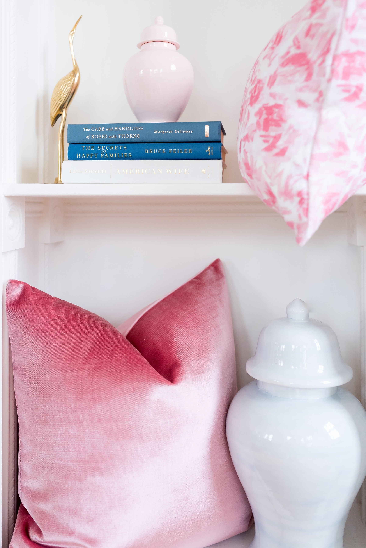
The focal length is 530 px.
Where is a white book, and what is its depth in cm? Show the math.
Location: (142, 171)
Edges: (62, 171), (222, 171)
Apparent span = 222 - 62 = 160 px
Real span ~ 23.6 cm
Distance from the camera = focal length * real span / apparent span = 530 * 23.6 / 160 = 78.2 cm
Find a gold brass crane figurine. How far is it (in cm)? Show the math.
Location: (64, 99)
Edges: (55, 181), (81, 15)
Apparent span = sqrt((81 - 55)**2 + (181 - 15)**2) = 168 px
Real span ~ 27.1 cm
Distance from the camera = focal length * real span / apparent span = 530 * 27.1 / 168 = 85.5 cm
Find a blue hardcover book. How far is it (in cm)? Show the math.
Location: (146, 132)
Edges: (67, 134), (224, 131)
Apparent span = sqrt((224 - 67)**2 + (134 - 131)**2) = 157 px
Real span ~ 23.1 cm
Distance from the camera = focal length * real span / apparent span = 530 * 23.1 / 157 = 78.0 cm
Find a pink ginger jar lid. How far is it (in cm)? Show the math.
Location: (158, 33)
Edges: (141, 33), (176, 34)
Apparent span = sqrt((176 - 141)**2 + (34 - 33)**2) = 35 px
Real span ~ 5.4 cm
Distance from the camera = focal length * real span / apparent span = 530 * 5.4 / 35 = 81.8 cm
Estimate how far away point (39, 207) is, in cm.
90.7
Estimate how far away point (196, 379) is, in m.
0.775
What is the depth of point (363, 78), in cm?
59.7
